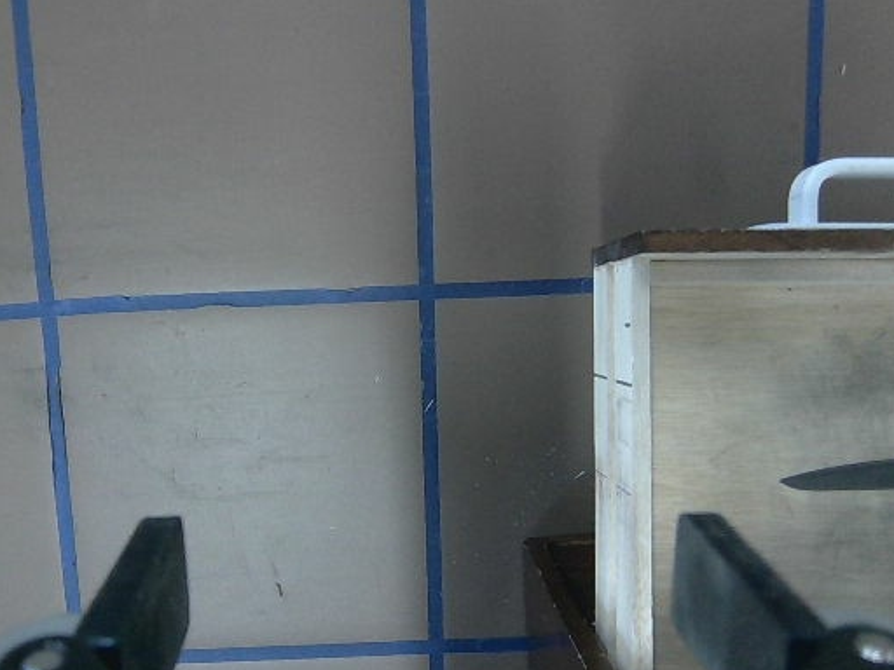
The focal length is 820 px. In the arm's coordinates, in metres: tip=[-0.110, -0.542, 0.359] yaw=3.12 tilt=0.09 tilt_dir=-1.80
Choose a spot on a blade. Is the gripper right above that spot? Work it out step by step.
Blade: at (887, 471)
Spot straight below the gripper: (392, 321)
Error right in the image ≈ 0.243 m
Error up in the image ≈ -0.065 m
Image right, in the arm's axes = (cos(yaw), sin(yaw)) = (cos(3.12), sin(3.12)) = (-1.000, 0.022)
Image up, in the arm's axes = (-sin(yaw), cos(yaw)) = (-0.022, -1.000)
Move = error right × image right + error up × image up = 0.243 × (-1.000, 0.022) + (-0.065) × (-0.022, -1.000) = (-0.242, 0.070) m
New position = tip + move = (-0.110, -0.542) + (-0.242, 0.070) = (-0.352, -0.472) m
Length of the move = √((-0.242)² + 0.070²) = 0.252 m
Lined up (within 0.02 m)? 0.252 ≥ 0.02, so no
